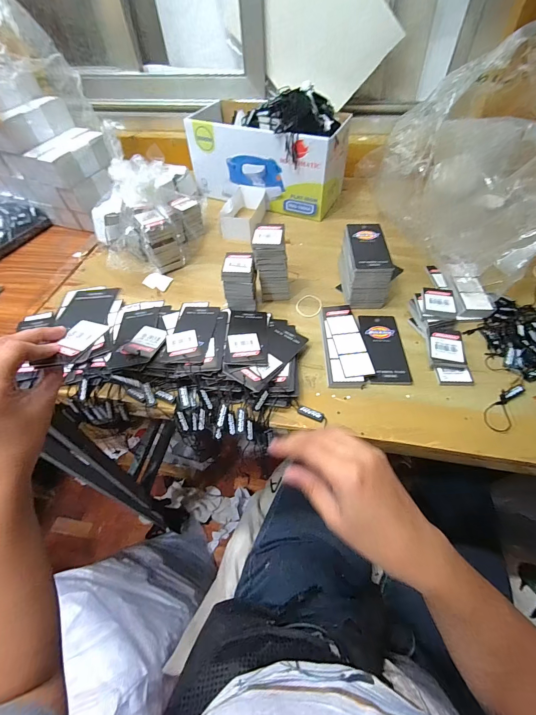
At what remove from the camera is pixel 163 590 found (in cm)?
77.9

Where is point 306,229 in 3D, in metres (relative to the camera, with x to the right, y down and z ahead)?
(0.070, -0.233, 0.585)

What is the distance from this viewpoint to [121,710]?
484mm

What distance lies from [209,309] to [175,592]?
0.738m

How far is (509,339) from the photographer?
39.3 centimetres

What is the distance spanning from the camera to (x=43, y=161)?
0.496 metres

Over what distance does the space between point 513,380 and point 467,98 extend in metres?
0.484

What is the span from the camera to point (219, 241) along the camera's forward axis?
1.845 feet

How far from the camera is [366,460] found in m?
0.223

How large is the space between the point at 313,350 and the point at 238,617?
11.98 inches

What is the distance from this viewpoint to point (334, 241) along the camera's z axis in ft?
1.821

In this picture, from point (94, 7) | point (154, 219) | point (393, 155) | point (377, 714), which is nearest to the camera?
point (377, 714)

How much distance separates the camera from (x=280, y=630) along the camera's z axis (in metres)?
0.315

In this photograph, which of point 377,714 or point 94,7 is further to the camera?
point 94,7

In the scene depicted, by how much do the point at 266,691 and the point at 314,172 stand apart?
0.629 m

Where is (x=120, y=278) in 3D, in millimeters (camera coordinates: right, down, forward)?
(-233, -125, 507)

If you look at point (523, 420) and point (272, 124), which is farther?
point (272, 124)

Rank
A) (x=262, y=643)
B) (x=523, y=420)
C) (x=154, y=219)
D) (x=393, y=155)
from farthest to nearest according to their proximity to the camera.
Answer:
(x=154, y=219), (x=393, y=155), (x=523, y=420), (x=262, y=643)

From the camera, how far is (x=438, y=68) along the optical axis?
1.932 feet

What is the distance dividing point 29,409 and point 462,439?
1.287ft

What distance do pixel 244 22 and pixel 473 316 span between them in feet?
2.234

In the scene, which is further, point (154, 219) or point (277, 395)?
point (154, 219)

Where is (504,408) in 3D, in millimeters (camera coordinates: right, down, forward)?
(255, 55, 346)
